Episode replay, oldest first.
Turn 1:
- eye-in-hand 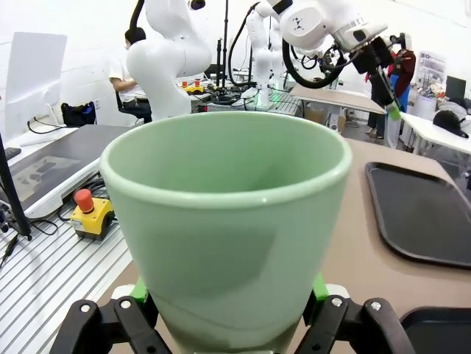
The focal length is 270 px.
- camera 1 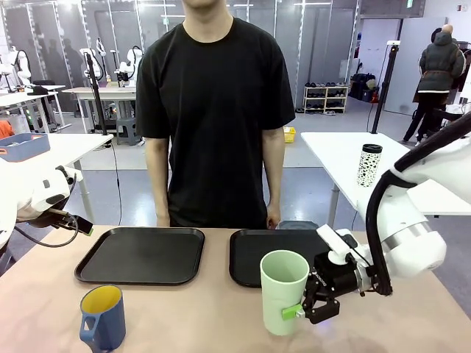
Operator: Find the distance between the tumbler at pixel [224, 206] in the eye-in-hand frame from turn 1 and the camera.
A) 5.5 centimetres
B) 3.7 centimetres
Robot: A
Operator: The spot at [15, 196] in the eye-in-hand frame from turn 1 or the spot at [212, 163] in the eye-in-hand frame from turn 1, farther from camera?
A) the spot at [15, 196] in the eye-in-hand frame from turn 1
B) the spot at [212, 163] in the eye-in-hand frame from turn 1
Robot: A
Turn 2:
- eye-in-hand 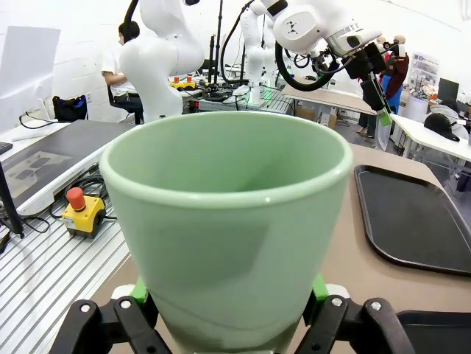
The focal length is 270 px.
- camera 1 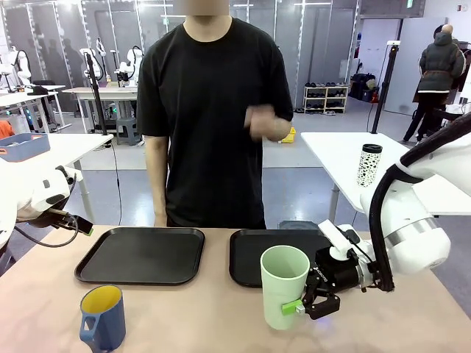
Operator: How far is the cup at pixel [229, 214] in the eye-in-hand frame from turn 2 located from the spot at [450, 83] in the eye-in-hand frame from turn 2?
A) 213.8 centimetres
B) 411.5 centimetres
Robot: B
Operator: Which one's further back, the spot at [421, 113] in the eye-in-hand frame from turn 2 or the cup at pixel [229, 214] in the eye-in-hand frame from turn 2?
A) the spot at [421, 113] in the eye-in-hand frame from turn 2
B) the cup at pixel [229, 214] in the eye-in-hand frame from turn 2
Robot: A
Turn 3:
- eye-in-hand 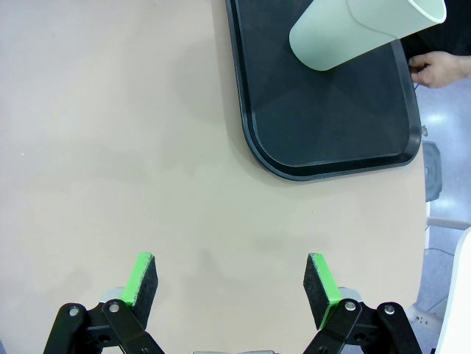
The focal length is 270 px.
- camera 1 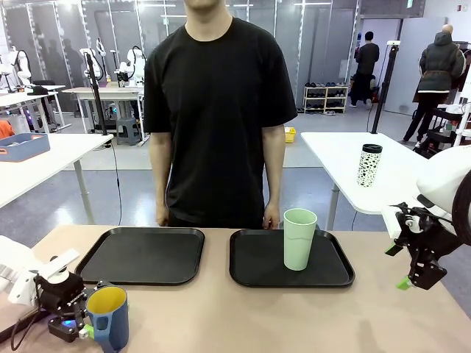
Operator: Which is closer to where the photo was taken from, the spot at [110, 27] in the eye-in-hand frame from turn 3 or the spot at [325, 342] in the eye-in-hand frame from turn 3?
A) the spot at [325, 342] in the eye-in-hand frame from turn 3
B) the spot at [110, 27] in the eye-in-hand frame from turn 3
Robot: A
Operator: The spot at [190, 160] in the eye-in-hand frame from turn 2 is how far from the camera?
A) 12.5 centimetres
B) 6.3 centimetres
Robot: A
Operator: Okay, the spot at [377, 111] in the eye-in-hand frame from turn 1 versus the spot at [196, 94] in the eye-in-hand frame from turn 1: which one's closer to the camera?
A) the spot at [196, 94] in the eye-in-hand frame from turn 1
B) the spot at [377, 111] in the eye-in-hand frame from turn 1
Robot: B
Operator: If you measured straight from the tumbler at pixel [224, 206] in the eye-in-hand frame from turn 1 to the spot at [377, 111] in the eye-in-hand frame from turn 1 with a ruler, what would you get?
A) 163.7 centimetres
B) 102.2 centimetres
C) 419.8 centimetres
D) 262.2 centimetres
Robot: A
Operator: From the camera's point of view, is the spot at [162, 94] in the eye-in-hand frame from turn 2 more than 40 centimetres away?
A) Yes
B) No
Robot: A
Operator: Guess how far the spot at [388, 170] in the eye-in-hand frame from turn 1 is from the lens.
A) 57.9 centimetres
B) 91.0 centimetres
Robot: A
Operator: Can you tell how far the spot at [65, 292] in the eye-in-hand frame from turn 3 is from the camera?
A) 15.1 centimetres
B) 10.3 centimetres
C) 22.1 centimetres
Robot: C
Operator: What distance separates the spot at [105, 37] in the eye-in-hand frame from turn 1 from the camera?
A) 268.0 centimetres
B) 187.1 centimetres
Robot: A
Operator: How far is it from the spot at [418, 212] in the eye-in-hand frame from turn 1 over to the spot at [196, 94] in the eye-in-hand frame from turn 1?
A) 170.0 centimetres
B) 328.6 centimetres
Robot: A
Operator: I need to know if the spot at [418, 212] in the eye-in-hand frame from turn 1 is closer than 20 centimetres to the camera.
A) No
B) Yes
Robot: A
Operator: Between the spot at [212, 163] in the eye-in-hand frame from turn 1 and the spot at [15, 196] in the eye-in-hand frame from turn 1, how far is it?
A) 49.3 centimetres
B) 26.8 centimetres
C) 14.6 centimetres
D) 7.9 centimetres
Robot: A
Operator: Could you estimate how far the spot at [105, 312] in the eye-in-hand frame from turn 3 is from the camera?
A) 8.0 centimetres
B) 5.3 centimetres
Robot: A
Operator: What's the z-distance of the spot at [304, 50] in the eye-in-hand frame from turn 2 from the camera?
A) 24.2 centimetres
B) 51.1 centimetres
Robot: B
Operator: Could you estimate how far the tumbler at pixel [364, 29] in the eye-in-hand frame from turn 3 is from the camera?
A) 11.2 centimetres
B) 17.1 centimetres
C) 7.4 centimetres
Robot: B
